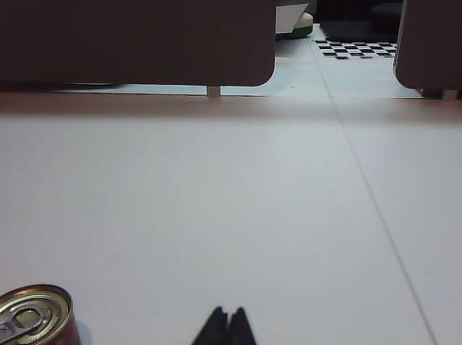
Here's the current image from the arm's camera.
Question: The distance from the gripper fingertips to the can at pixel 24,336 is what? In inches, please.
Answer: 8 inches

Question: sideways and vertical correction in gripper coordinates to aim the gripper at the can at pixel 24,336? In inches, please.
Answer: 5 inches left, 5 inches down

